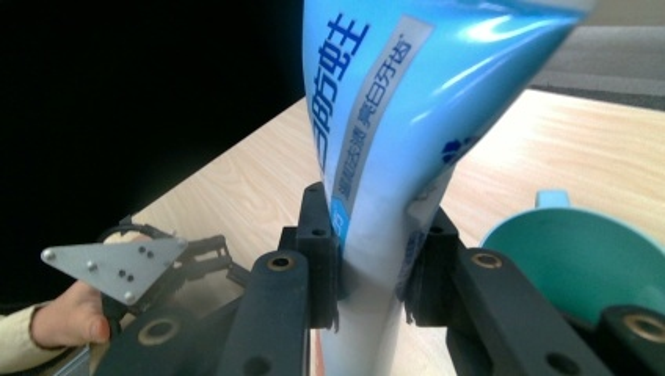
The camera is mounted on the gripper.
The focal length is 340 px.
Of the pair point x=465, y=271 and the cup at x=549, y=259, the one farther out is the cup at x=549, y=259.
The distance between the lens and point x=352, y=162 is 2.6 inches.
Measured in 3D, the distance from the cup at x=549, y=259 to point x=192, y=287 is 14.2 inches.
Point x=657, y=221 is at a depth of 10.5 inches.
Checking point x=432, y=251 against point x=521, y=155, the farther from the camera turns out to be point x=521, y=155.
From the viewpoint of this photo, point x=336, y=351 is 3.9 inches away.
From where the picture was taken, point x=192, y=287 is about 15.7 inches away.
